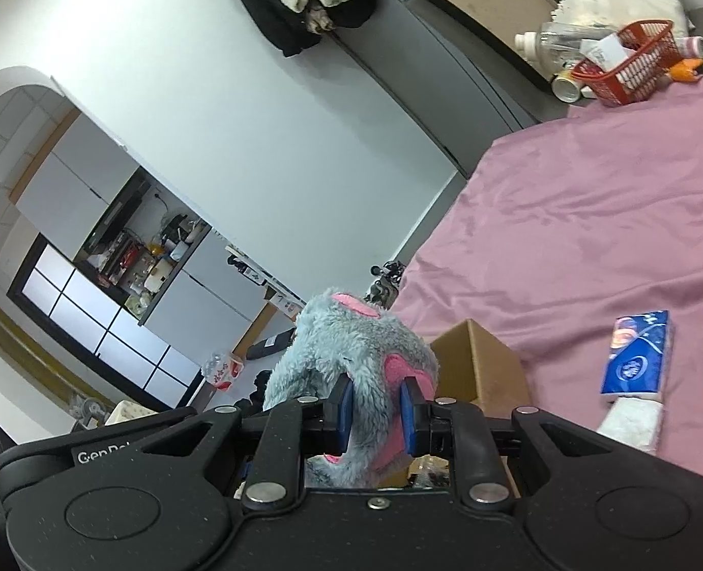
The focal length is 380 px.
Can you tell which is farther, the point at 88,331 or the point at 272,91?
the point at 88,331

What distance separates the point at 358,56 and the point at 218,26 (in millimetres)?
604

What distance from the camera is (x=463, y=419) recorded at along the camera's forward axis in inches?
3.40

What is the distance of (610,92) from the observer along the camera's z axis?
1.387 feet

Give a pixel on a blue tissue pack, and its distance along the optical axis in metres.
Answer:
[640,354], 0.211 metres

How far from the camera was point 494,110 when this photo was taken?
1.21 meters

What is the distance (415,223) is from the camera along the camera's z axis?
5.342 feet

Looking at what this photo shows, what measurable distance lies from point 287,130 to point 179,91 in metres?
0.46

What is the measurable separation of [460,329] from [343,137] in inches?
51.75

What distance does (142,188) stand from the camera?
2.49 meters

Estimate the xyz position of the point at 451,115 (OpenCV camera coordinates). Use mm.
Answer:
(395, -691, 1394)

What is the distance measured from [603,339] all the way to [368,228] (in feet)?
4.33

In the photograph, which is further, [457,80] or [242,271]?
[242,271]

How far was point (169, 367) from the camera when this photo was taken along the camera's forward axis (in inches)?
108.87

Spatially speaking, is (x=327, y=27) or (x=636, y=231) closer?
(x=636, y=231)

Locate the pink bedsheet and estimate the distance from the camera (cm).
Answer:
(622, 211), 32.4 cm

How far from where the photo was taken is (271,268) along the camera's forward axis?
145.5 cm

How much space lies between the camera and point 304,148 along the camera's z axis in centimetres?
141.2

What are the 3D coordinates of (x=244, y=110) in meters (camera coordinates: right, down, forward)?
(-0.413, -0.664, 1.298)
